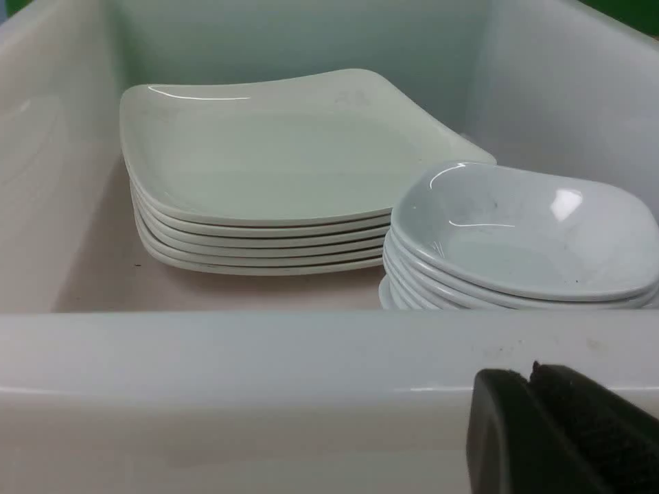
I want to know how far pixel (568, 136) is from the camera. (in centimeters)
42.4
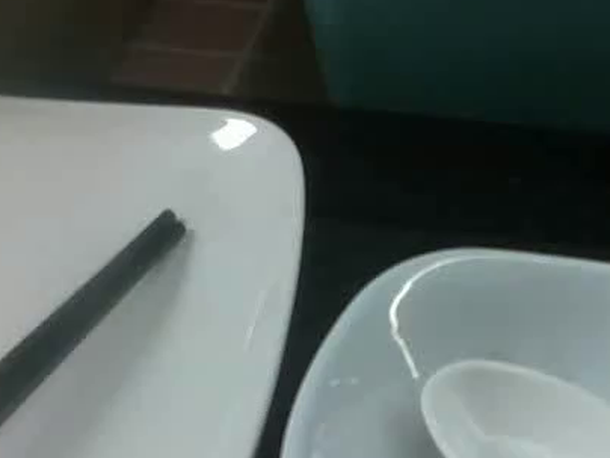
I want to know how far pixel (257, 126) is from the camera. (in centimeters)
38.7
